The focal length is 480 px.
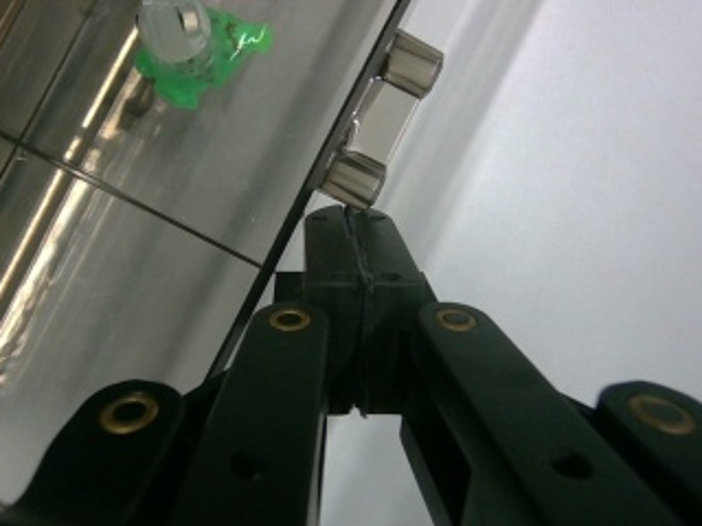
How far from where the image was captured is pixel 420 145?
0.143 metres

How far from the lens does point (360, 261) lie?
92 mm

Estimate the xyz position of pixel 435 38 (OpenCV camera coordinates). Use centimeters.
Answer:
(2.5, -6.8, 14.6)

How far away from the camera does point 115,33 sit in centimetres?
13.9

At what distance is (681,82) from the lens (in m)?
0.149

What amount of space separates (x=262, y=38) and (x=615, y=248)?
0.122 meters

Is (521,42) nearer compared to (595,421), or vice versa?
(595,421)

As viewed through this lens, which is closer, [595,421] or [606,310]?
[595,421]

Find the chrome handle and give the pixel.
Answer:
(380,117)

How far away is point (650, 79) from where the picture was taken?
0.149 meters

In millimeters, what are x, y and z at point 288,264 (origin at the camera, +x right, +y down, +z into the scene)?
(-19, 0, 140)

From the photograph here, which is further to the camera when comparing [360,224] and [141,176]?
[141,176]

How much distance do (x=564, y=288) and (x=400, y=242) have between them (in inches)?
2.65

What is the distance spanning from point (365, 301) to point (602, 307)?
0.300 ft

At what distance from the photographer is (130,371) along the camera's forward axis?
0.442 feet

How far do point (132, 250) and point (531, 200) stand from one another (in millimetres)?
119

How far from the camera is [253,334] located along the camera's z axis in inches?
2.95

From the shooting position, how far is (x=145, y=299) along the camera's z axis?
0.447ft
